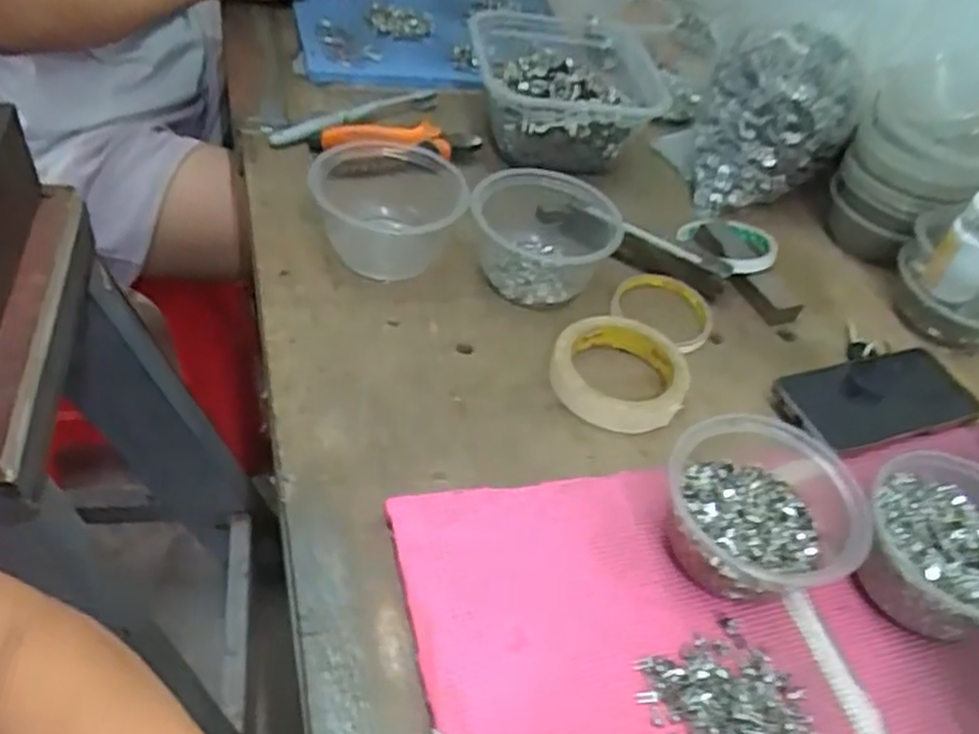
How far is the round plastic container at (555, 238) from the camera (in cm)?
62.1
